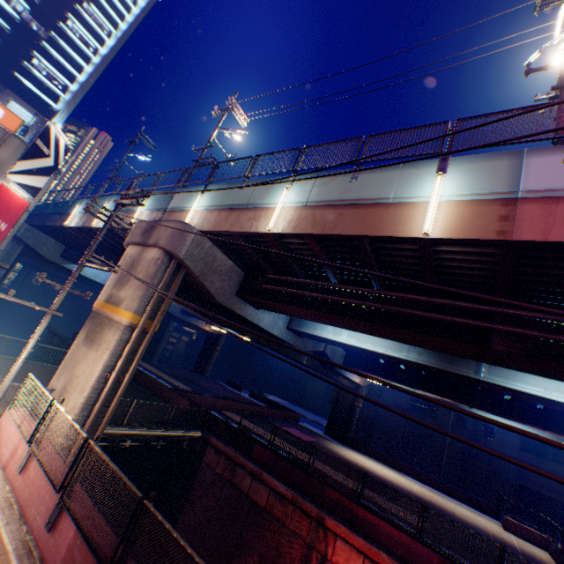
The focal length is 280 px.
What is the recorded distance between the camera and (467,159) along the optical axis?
7379mm

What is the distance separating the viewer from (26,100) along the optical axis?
119 feet

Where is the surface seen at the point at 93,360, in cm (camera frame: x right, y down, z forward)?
(-707, 296, 1059)

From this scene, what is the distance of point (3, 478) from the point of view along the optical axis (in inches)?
291

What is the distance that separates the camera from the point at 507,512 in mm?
24297

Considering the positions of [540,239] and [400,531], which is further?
[400,531]

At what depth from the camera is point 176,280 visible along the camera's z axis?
39.1 ft

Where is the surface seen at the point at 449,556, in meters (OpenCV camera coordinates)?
(6.14, 10.05, 10.32)

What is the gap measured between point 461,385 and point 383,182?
20.3 metres

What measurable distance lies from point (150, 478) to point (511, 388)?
20.6m

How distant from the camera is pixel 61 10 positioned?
37.7 meters

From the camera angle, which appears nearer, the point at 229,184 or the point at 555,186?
the point at 555,186

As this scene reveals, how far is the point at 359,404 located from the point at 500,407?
662 inches

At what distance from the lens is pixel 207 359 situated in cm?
4906

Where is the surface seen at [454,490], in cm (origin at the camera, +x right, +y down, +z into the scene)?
(1648, 1993, 2697)

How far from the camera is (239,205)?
11586 millimetres

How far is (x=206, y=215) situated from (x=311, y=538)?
590 inches

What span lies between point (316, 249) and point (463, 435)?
42321mm

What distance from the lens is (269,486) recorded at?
14.2m

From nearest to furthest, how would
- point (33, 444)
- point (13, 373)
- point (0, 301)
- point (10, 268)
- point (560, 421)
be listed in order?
1. point (33, 444)
2. point (13, 373)
3. point (560, 421)
4. point (10, 268)
5. point (0, 301)

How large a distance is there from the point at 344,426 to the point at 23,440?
32446 mm

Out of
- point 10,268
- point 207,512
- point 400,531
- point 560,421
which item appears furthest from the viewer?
point 10,268

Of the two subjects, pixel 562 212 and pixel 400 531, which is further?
pixel 400 531
